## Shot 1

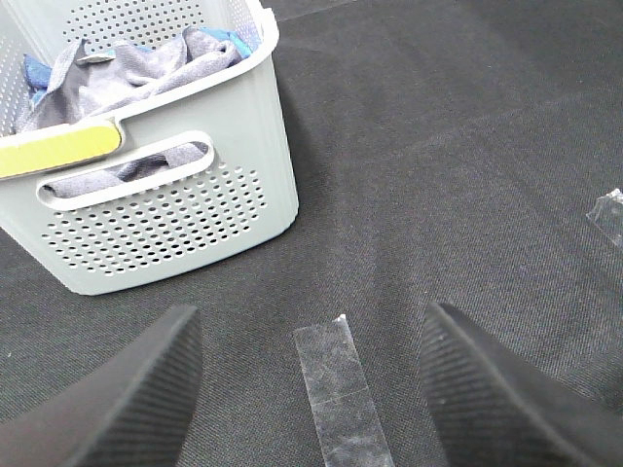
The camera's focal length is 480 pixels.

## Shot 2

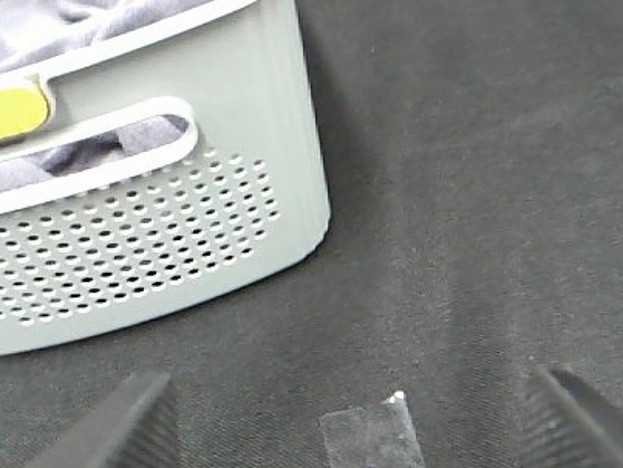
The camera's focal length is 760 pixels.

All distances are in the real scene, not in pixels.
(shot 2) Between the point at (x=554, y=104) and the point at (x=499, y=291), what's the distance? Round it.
0.16 m.

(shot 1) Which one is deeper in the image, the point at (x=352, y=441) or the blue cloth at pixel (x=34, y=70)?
The blue cloth at pixel (x=34, y=70).

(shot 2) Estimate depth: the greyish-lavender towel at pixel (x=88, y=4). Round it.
0.53 m.

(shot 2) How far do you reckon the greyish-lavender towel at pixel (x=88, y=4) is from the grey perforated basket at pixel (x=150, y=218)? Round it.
0.22 m.

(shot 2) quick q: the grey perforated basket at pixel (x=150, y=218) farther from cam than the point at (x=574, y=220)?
Nope.

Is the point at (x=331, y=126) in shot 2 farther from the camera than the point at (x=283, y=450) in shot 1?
Yep.

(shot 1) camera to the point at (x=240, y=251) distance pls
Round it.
0.44 m.

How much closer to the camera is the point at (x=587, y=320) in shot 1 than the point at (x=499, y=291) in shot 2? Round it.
0.06 m.

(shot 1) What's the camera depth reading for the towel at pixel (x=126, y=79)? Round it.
0.52 m.

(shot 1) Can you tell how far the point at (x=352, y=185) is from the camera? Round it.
0.49 m.

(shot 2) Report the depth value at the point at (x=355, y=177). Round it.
0.49 m.

